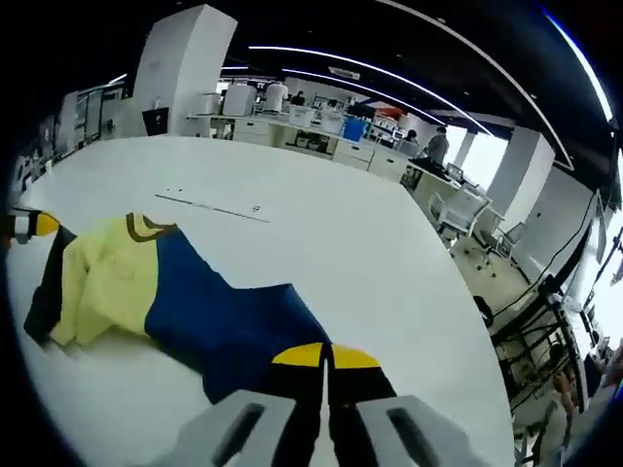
Input: How far is it from the point at <407, 214> over to the brown collar at <146, 229>?
Output: ~67.2 cm
Input: How far is it from the white table at <370, 243> over to the point at <312, 147>?
Output: ~457.9 cm
Input: How far is it from the point at <231, 166> over to the point at <172, 287>?
Output: ~46.1 cm
Input: How far is it from the point at <217, 245> over to the point at <236, 260>?
Output: ~4.4 cm
Input: is the point at <236, 260> more distant from the lens than the white table at <370, 243>
Output: No
Input: Tell me the distance from the viewpoint to the point at <217, 245>.
Output: Depth: 28.6 cm.
Input: Depth to the brown collar at <146, 229>, please.
Output: 25.1 cm from the camera.
Input: Looking at this photo, what's the depth of the point at <407, 214>?
Output: It's 60.6 cm away.
